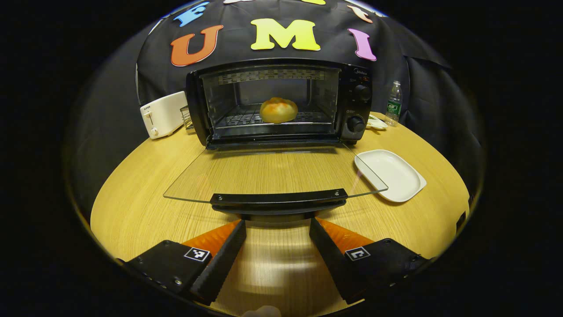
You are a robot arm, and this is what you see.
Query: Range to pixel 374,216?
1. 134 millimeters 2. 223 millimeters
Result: 1. 134 millimeters
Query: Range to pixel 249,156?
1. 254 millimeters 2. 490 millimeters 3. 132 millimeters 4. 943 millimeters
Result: 1. 254 millimeters
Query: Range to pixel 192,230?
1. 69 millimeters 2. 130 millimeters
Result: 2. 130 millimeters
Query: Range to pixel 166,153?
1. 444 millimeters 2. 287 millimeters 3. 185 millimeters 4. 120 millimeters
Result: 2. 287 millimeters
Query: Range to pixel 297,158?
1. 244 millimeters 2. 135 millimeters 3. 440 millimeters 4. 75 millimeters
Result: 1. 244 millimeters
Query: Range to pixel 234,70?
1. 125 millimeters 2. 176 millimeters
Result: 2. 176 millimeters
